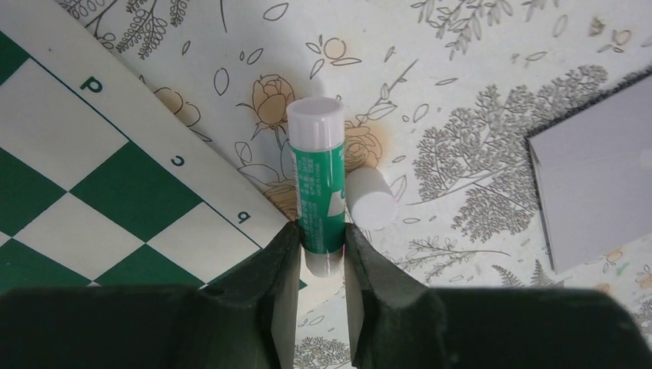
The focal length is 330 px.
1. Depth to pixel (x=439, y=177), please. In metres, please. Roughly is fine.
0.15 metres.
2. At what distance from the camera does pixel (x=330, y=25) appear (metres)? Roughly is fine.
0.11 metres.
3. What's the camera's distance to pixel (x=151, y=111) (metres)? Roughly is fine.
0.12 metres.
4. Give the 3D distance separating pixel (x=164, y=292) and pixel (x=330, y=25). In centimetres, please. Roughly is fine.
11 centimetres.
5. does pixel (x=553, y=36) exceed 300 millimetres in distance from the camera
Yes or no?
No.
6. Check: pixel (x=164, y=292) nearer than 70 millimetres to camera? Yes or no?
Yes.
